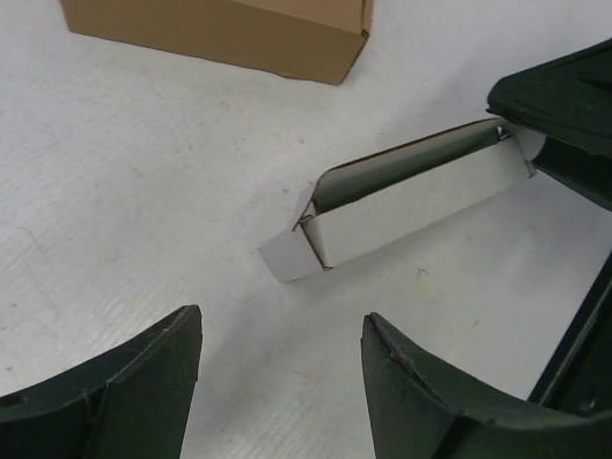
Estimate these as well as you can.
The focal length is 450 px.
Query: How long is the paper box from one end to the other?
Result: 0.149 metres.
